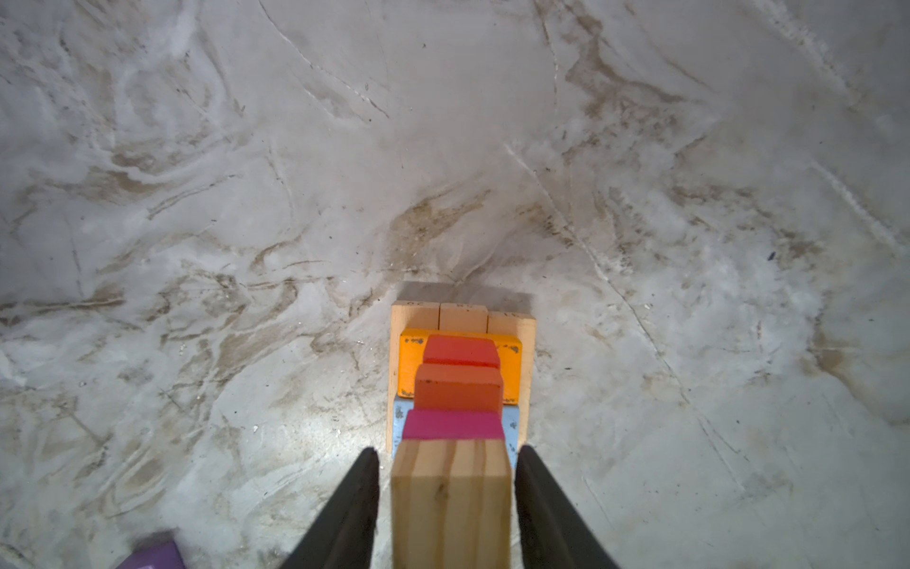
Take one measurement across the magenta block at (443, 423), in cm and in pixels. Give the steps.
Actual size ≈ 2.9 cm
Opposite edges: (404, 423), (502, 423)
Apparent size = 502 - 404 = 98 px
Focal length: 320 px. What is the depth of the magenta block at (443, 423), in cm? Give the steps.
Distance from the camera = focal length · actual size / apparent size = 320 · 2.9 / 98 = 9.5 cm
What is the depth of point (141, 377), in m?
0.185
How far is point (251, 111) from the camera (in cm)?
16.9
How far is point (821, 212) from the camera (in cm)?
16.8
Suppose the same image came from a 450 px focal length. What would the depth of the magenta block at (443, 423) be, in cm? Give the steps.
Distance from the camera = focal length · actual size / apparent size = 450 · 2.9 / 98 = 13.3 cm
